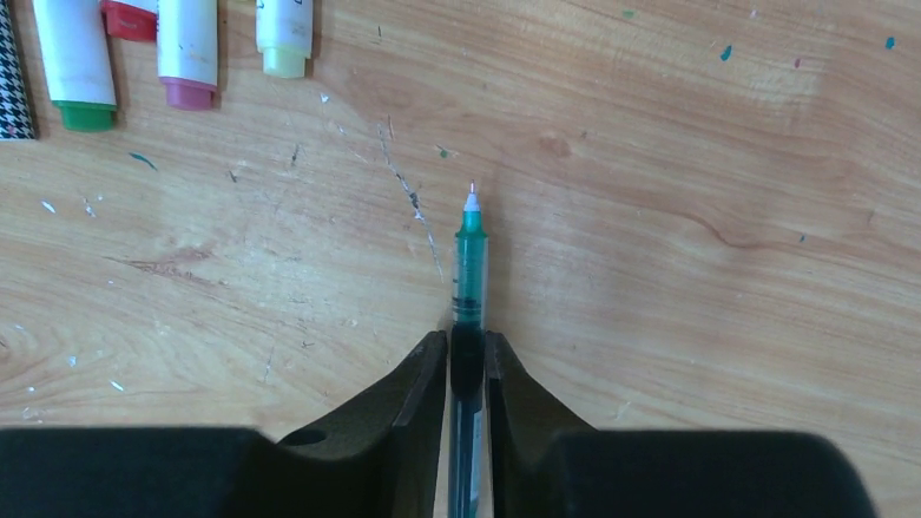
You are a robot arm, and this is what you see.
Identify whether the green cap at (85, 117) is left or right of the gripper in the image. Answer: left
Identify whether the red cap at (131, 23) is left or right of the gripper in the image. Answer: left
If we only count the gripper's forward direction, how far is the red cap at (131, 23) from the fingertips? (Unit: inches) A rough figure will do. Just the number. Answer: 2
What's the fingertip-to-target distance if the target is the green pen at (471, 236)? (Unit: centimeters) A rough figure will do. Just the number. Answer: 3
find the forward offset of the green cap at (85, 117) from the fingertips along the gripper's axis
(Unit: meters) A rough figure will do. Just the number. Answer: 0.03
